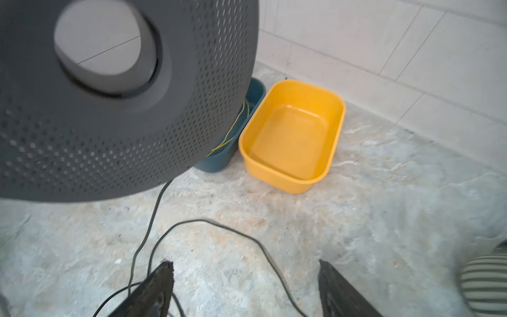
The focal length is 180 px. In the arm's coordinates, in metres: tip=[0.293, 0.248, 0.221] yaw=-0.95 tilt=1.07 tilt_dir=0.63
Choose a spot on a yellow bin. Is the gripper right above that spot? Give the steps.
Yellow bin: at (291, 132)
Where the gripper would land: (243, 292)
Offset right in the picture ≈ 0.113 m
Offset up in the picture ≈ 0.292 m
Picture right, in the arm's axes = (cos(yaw), sin(yaw)) = (cos(-0.95), sin(-0.95)) = (0.582, -0.813)
Picture up, in the arm's axes = (-sin(yaw), cos(yaw)) = (0.813, 0.582)
Move = offset right × picture right + offset up × picture up = 0.113 × (0.582, -0.813) + 0.292 × (0.813, 0.582) = (0.303, 0.078) m
New position = tip + move = (0.293, 0.248) + (0.303, 0.078) = (0.596, 0.326) m
Distance to move = √(0.303² + 0.078²) = 0.313 m
Lined up (within 0.02 m)? 0.313 ≥ 0.02, so no
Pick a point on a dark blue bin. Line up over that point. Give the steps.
Dark blue bin: at (214, 163)
Where the gripper would land: (243, 292)
Offset right in the picture ≈ -0.053 m
Offset up in the picture ≈ 0.183 m
Picture right, in the arm's axes = (cos(yaw), sin(yaw)) = (cos(-0.95), sin(-0.95)) = (0.582, -0.813)
Picture up, in the arm's axes = (-sin(yaw), cos(yaw)) = (0.813, 0.582)
Move = offset right × picture right + offset up × picture up = -0.053 × (0.582, -0.813) + 0.183 × (0.813, 0.582) = (0.118, 0.150) m
New position = tip + move = (0.293, 0.248) + (0.118, 0.150) = (0.411, 0.398) m
Distance to move = √(0.118² + 0.150²) = 0.191 m
Lined up before the move (within 0.02 m)? 0.191 ≥ 0.02, so no
